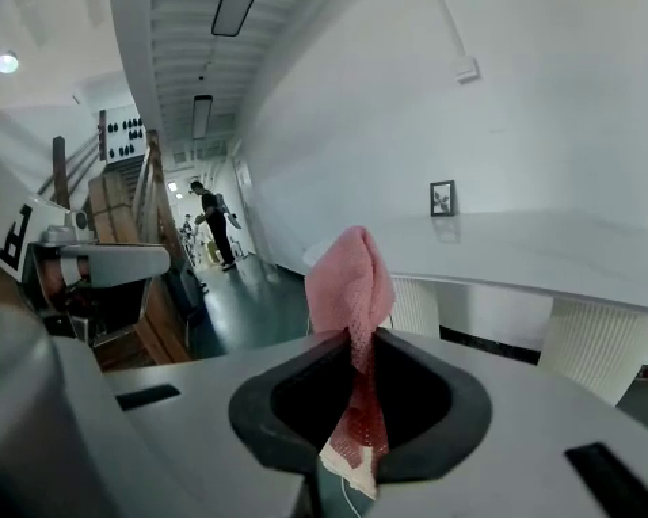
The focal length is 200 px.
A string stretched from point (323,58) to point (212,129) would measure 2.71 metres.
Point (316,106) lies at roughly 1.22 metres from the camera.
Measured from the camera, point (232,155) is 3.47 metres away.
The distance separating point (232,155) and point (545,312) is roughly 4.50 metres.
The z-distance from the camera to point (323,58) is 0.99 metres.
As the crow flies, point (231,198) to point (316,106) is 3.62 metres.
